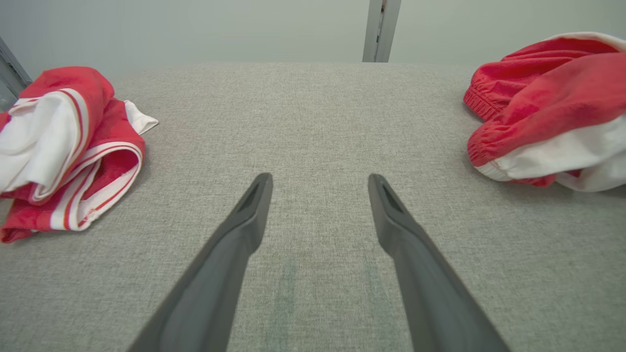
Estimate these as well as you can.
what's the real distance the point at 390,142 to the point at 130,165
Use meters.

0.221 m.

what's the real distance the point at 424,248 to the point at 230,67
Use meters.

0.376 m.

what's the real distance the point at 400,56 to the point at 459,60
Use meters.

0.174 m.

Need depth of the point at 240,170 from the camera. Use meters.

0.191 m.

From the camera, how far is the point at 400,56? Use meters.

0.654 m.

does the point at 424,248 sit further than 0.093 m away from the lens

No.

